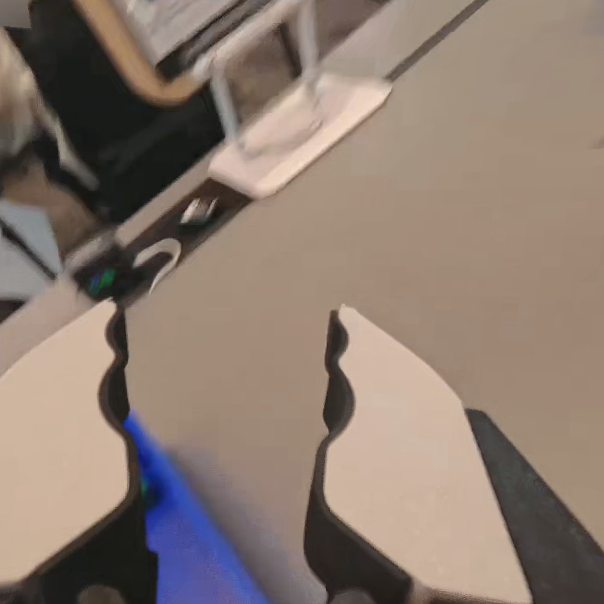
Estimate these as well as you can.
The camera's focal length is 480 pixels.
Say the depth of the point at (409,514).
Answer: Approximately 7.2 centimeters
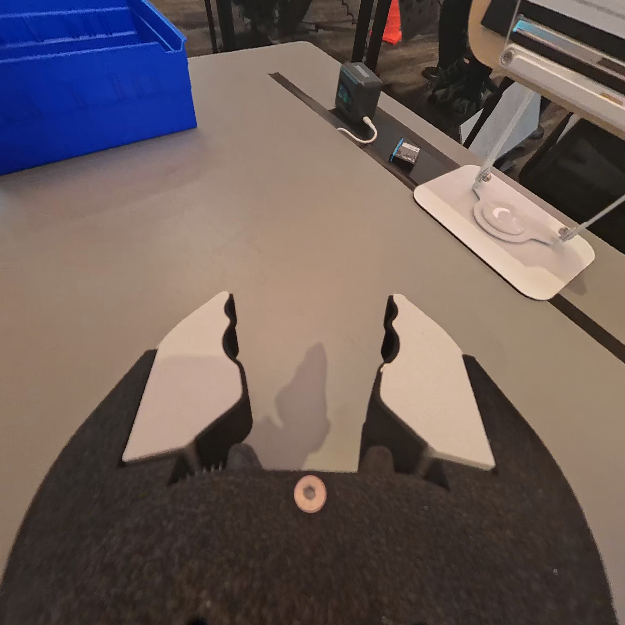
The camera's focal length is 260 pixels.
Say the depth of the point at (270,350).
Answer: Approximately 25.2 centimeters
